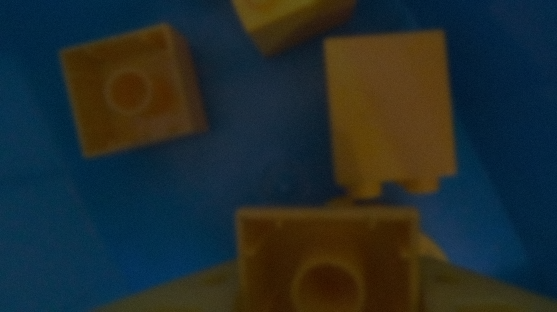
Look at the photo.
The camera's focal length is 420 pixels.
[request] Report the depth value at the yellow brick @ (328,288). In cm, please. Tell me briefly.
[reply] Estimated at 8.0 cm.
